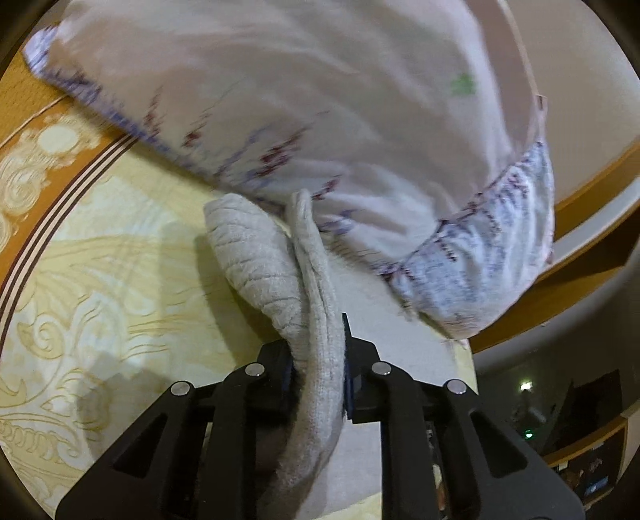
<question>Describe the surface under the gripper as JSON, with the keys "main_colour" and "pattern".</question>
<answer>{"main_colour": "pale yellow", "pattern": "ornate scrolls with an orange and brown striped border"}</answer>
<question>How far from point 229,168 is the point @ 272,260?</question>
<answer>0.107 meters.</answer>
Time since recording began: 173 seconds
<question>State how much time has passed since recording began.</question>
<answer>173 seconds</answer>
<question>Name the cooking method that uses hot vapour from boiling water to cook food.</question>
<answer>Steaming</answer>
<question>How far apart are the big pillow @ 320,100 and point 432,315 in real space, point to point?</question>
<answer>0.373 meters.</answer>
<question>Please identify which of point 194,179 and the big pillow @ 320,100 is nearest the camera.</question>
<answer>The big pillow @ 320,100.</answer>
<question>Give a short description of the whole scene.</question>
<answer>A black two-fingered gripper is pinching a fold of cream-coloured, soft-looking fabric over a yellow patterned cloth. Behind it lies a white pillow-like item with blue and dark red markings. Wooden edges and a dim part of the room can be seen on the right.</answer>
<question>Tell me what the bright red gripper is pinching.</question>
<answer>The gripper is black; it's pinching cream fabric.</answer>
